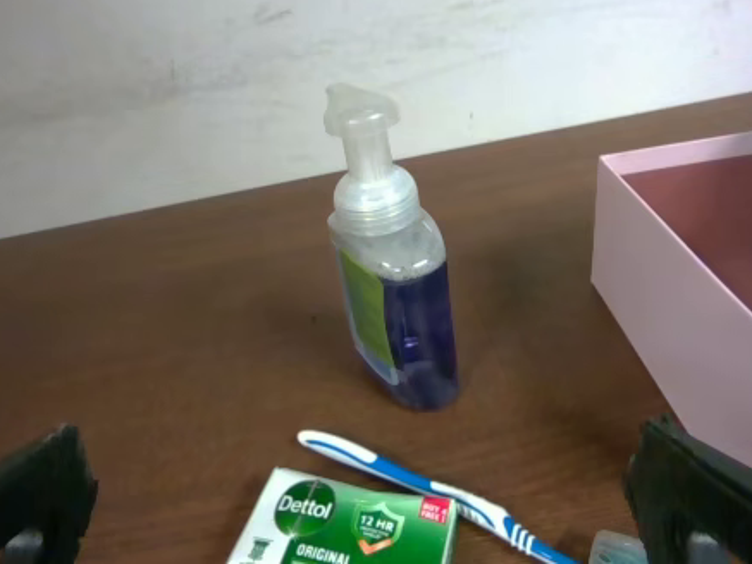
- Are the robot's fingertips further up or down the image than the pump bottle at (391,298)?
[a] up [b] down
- b
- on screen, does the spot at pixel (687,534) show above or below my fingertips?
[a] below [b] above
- a
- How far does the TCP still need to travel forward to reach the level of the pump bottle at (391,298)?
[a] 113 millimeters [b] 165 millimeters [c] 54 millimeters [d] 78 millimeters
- b
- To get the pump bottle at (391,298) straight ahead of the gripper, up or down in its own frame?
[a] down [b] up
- a
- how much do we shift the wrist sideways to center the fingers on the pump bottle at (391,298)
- right by 13 millimeters
